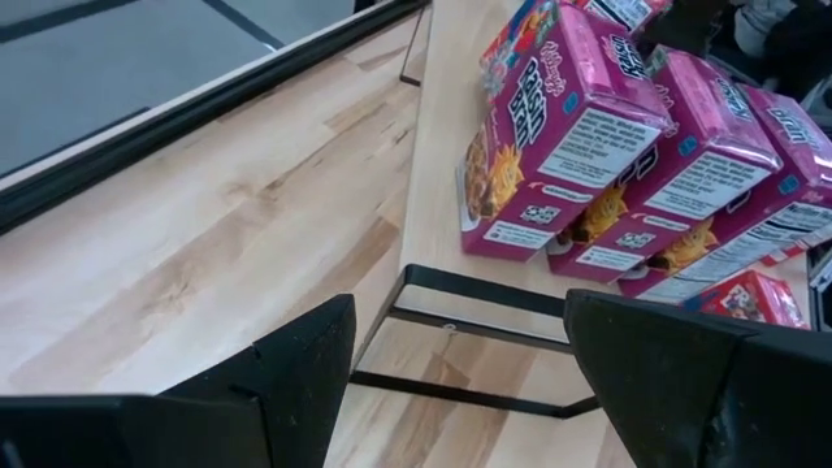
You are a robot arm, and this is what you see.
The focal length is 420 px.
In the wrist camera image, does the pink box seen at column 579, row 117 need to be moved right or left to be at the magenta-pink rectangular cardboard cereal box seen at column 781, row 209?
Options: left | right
right
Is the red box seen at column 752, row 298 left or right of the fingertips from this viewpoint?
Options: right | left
right
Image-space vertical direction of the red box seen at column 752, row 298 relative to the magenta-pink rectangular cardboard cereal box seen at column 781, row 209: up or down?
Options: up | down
down
